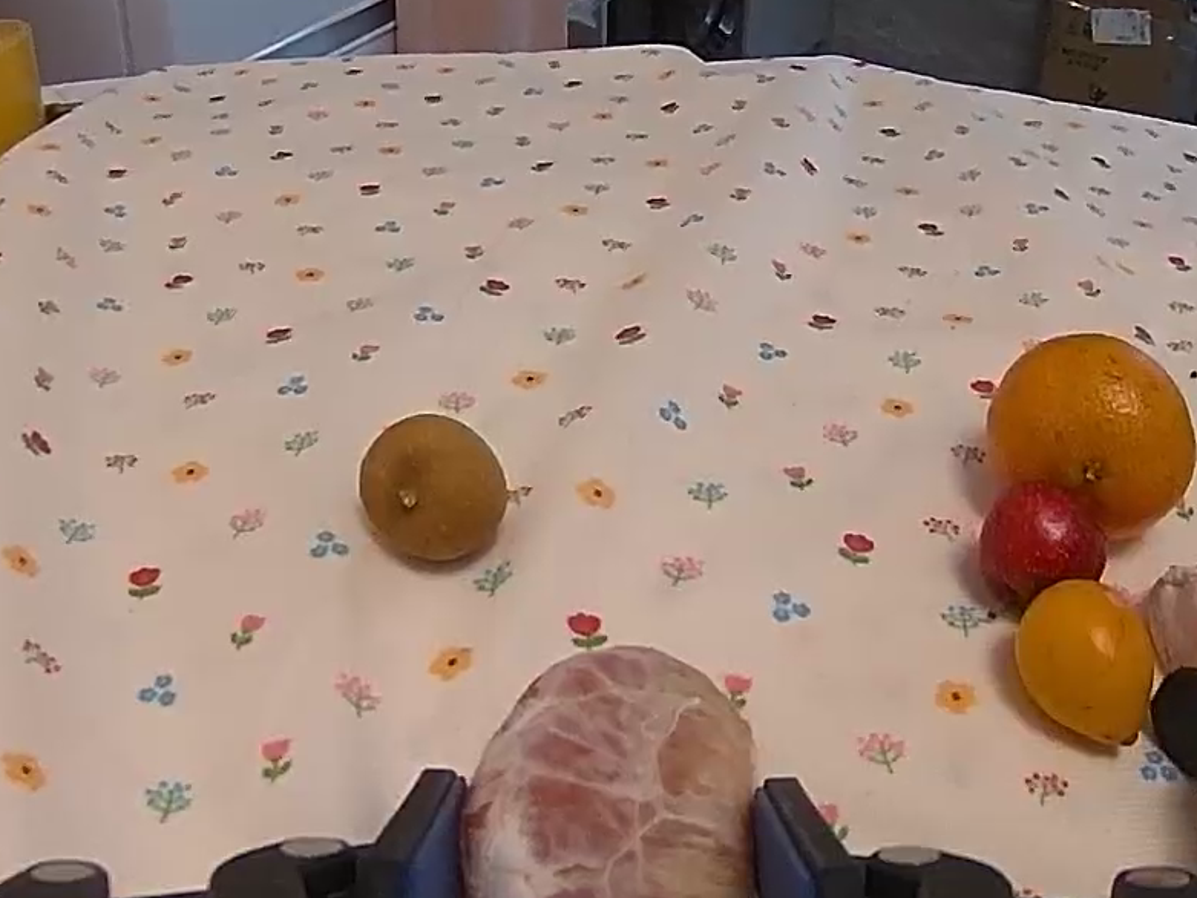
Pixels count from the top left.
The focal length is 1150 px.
If I push the whole round orange at pixel (x=1082, y=414) from its right side, will it move toward the centre or away from the centre of the photo?
toward the centre
Which would a vertical shutter slit moving right-to-left across the frame expose first, the whole round orange at pixel (x=1082, y=414) or the brown-green round fruit at pixel (x=436, y=489)?
the whole round orange
